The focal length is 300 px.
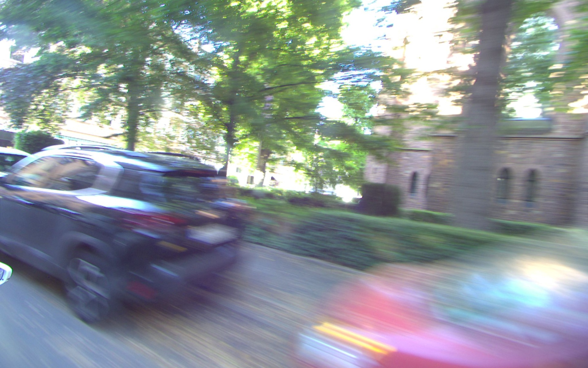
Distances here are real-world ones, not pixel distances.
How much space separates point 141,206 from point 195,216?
518 mm

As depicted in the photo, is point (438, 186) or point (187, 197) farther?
point (438, 186)

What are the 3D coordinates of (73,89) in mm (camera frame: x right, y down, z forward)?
(-10870, -4848, 14789)

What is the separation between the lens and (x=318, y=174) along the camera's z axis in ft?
27.9

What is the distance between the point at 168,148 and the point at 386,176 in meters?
14.9

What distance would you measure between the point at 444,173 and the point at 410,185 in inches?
221

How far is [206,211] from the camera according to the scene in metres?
3.10

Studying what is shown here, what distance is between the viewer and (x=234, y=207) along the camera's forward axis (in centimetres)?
361

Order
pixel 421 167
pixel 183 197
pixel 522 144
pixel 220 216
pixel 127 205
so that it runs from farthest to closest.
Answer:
pixel 421 167 > pixel 522 144 > pixel 220 216 > pixel 183 197 > pixel 127 205

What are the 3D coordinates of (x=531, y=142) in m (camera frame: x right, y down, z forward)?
(11.06, -2.23, 14.13)

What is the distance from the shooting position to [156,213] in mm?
2800

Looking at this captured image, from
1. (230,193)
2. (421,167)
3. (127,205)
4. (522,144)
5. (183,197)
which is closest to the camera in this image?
(127,205)

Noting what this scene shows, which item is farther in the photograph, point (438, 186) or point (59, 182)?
point (438, 186)

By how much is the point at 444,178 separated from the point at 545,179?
4173 mm

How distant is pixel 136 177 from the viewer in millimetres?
2922

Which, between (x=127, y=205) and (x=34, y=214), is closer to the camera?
(x=127, y=205)

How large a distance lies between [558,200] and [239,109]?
587 inches

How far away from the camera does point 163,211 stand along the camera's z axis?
9.56 feet

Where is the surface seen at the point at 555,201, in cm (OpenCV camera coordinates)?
(1171, 38, 1359)

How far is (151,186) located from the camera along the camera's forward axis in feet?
9.72

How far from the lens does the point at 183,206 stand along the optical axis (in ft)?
9.60

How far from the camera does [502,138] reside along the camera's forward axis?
567 centimetres

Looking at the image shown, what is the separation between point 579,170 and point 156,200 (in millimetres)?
17254
